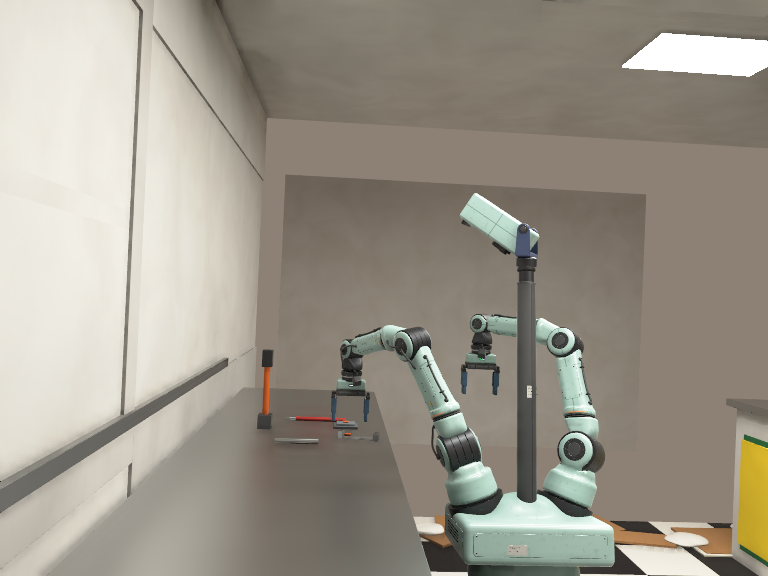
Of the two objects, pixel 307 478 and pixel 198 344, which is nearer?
pixel 307 478

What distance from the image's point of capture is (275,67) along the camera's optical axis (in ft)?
10.137

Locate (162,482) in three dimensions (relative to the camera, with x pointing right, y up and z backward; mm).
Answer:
(-558, -490, -1594)

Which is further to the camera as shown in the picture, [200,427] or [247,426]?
[200,427]

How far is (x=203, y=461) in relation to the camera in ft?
5.908

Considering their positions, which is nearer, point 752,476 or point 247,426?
point 247,426

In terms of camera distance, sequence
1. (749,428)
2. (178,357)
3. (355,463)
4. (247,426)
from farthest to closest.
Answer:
1. (749,428)
2. (247,426)
3. (178,357)
4. (355,463)

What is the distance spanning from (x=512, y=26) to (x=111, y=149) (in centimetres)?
171.5

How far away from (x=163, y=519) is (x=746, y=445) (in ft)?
10.865

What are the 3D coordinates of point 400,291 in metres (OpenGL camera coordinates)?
(0.157, -0.033, -6.017)

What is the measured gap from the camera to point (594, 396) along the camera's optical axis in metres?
6.133

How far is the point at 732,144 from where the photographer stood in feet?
13.661

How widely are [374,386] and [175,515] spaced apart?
466.1 centimetres

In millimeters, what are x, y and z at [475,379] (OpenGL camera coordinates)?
(876, -876, -6059)

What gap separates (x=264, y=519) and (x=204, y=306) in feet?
4.169

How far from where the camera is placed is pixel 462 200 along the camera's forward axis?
19.886 feet

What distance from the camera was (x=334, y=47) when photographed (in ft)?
9.200

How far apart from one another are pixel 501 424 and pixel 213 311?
160.06 inches

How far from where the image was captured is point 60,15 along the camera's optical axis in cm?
116.0

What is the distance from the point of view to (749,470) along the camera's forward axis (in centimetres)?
347.3

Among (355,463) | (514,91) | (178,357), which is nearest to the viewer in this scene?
(355,463)

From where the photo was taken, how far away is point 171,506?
1425 millimetres

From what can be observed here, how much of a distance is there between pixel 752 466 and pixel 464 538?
8.694 feet
